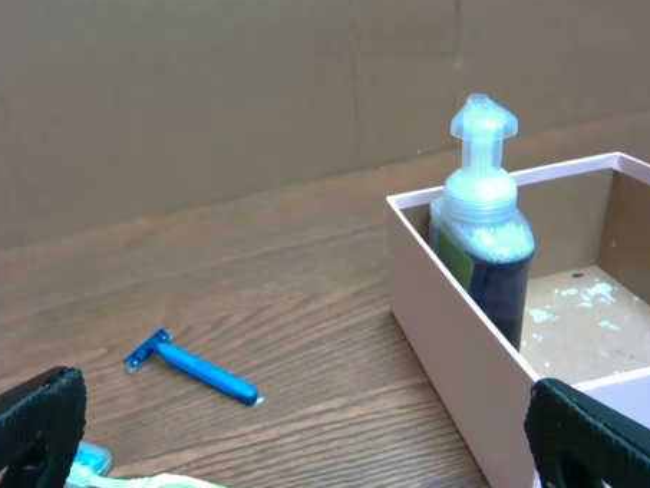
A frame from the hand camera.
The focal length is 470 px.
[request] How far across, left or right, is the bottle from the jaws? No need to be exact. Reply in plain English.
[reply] The lateral shift required before the jaws line up with the bottle is 10 cm to the right.
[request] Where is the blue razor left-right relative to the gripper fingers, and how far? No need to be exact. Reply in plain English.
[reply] The left/right displacement of the blue razor relative to the tool tip is 8 cm to the left.
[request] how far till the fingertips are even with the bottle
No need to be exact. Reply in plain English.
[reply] The fingertips would come level with the bottle after a forward move of 17 cm.
